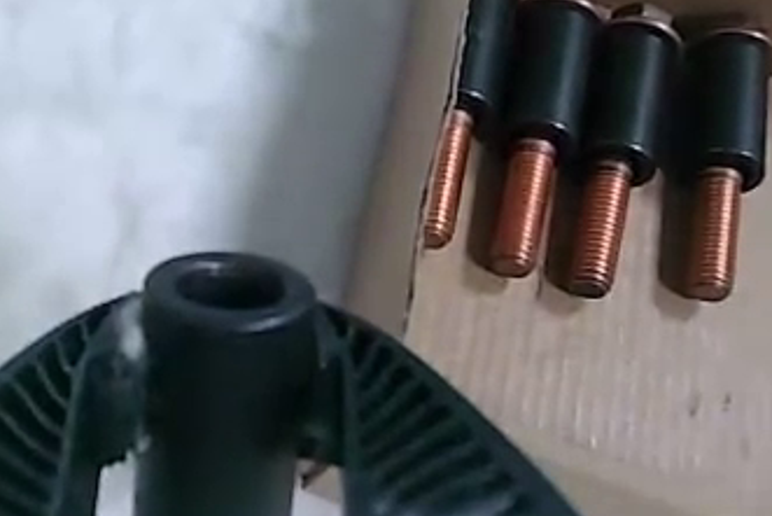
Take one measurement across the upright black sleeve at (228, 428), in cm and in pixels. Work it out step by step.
Actual size ≈ 1.9 cm
Opposite edges: (141, 425), (304, 431)
Size in pixels = √((304 - 141)² + (431 - 425)²) = 163 px
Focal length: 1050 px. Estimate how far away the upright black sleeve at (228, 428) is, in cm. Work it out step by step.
Depth = focal length × actual size / size in pixels = 1050 × 1.9 / 163 = 12.2 cm
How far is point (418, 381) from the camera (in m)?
0.113
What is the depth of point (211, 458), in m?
0.123
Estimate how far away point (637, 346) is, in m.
0.221
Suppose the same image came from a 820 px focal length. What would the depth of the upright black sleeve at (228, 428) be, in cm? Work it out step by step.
Depth = focal length × actual size / size in pixels = 820 × 1.9 / 163 = 9.6 cm
